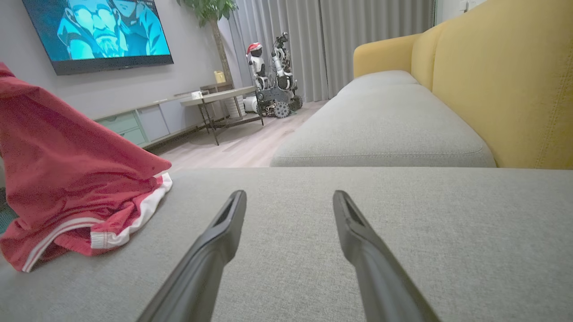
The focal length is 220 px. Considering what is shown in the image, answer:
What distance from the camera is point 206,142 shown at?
2372 mm

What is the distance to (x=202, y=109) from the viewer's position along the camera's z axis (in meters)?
2.622

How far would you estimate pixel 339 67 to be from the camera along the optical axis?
3.279 m

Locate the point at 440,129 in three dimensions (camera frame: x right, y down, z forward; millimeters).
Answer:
(392, -129, 561)

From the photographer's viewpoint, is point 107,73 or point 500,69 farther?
point 107,73

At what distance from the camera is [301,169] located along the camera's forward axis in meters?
0.457

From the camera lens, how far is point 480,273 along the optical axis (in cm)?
17.3

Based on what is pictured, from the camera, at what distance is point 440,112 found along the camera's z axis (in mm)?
704

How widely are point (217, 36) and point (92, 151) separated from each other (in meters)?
3.371

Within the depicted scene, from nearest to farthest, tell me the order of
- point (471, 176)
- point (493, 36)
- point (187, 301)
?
1. point (187, 301)
2. point (471, 176)
3. point (493, 36)

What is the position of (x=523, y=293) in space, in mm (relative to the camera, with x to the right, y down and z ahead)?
(174, 84, 152)

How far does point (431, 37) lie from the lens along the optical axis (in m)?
1.315

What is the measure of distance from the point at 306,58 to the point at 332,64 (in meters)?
0.413

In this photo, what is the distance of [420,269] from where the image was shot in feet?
0.610

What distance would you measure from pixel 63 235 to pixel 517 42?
2.899ft

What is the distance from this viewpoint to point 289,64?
2.868 meters

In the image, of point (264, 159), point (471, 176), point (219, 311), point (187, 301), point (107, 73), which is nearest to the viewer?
point (187, 301)

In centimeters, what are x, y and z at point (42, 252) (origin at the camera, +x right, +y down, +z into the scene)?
(-35.5, 10.6, 30.1)

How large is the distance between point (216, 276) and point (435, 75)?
150.9 centimetres

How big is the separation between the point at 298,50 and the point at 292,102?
1.014 metres

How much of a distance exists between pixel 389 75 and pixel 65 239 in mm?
2242

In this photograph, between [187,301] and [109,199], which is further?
[109,199]
